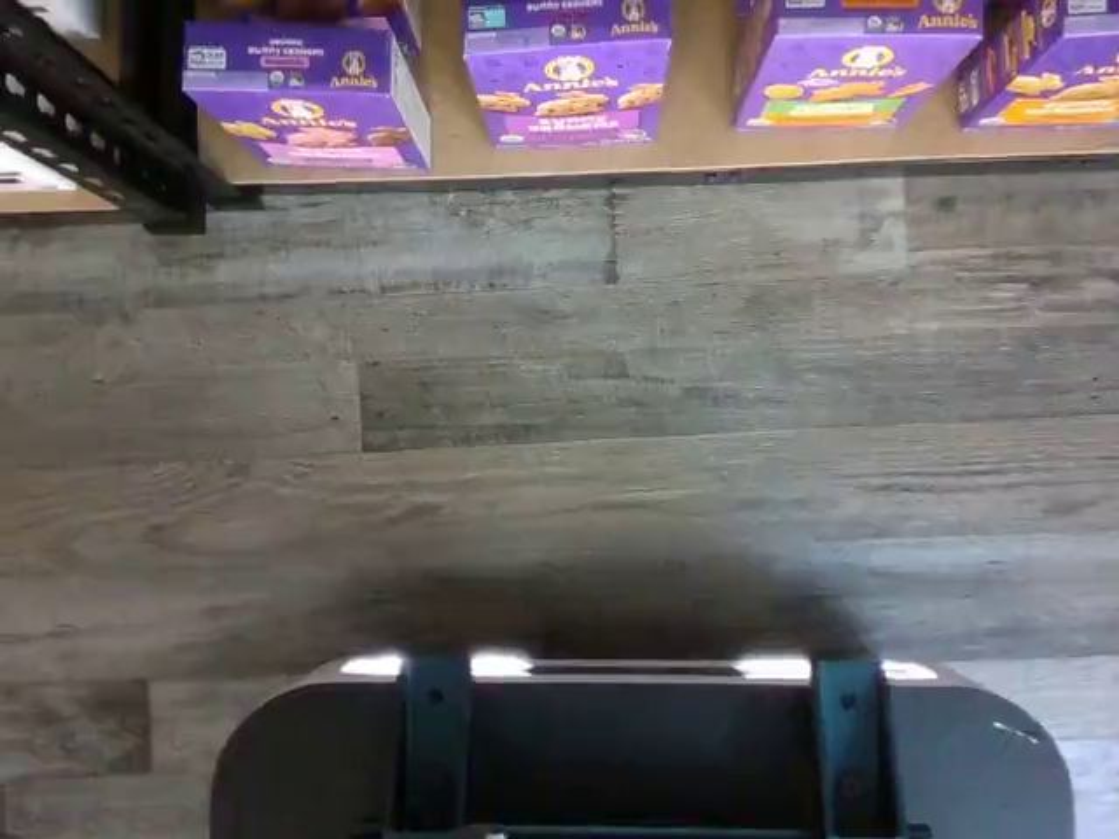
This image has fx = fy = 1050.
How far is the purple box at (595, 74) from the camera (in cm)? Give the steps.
Physical size ≈ 13.8 cm
Edges: (471, 74), (667, 74)
Apparent size = 667 − 471 = 196 px
Distance from the camera = focal length × physical size / apparent size = 1050 × 13.8 / 196 = 73.9 cm
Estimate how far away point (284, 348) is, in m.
0.97
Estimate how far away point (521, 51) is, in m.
0.70
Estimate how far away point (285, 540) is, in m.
0.96
